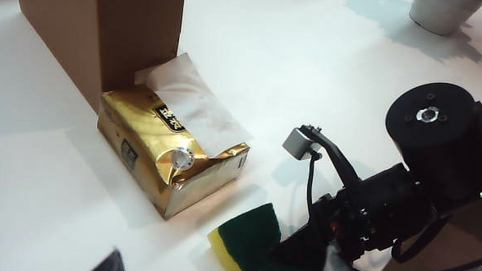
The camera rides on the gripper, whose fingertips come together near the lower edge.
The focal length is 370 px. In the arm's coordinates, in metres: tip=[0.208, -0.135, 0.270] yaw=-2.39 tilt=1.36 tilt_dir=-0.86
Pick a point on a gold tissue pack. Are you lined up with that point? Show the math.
Gold tissue pack: at (167, 152)
Spot straight below the gripper: below the picture
Offset right in the picture: about -0.043 m
Offset up in the picture: about 0.196 m
Picture right, in the arm's axes = (cos(yaw), sin(yaw)) = (cos(-2.39), sin(-2.39)) = (-0.731, -0.683)
Picture up, in the arm's axes = (-sin(yaw), cos(yaw)) = (0.683, -0.731)
Move = offset right * picture right + offset up * picture up = -0.043 * (-0.731, -0.683) + 0.196 * (0.683, -0.731) = (0.165, -0.114) m
Goal = tip + move = (0.208, -0.135) + (0.165, -0.114) = (0.373, -0.249) m
Distance to move = sqrt(0.165^2 + (-0.114)^2) = 0.201 m
Lined up (within 0.02 m)? 0.201 >= 0.02, so no
